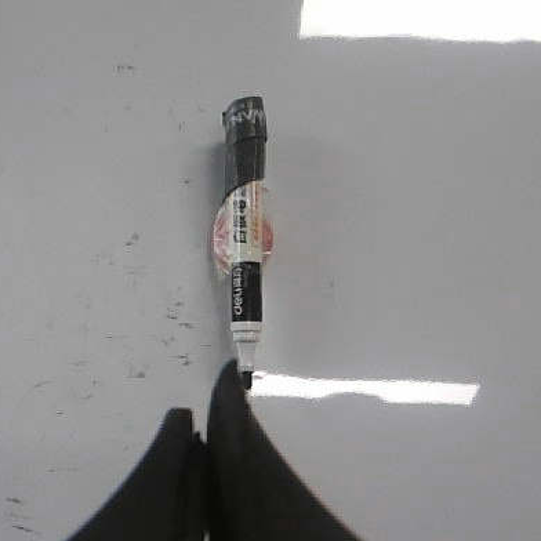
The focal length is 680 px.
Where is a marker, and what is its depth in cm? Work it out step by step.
Pixel: (243, 117)
Edge pixels: (240, 374), (244, 98)
Apparent span = √((244 − 240)² + (374 − 98)²) = 276 px
Actual span ≈ 13.1 cm
Distance from the camera = focal length × actual span ÷ apparent span = 680 × 13.1 ÷ 276 = 32.3 cm
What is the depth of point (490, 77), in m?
0.355
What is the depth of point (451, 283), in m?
0.338
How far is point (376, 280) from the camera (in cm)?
33.8
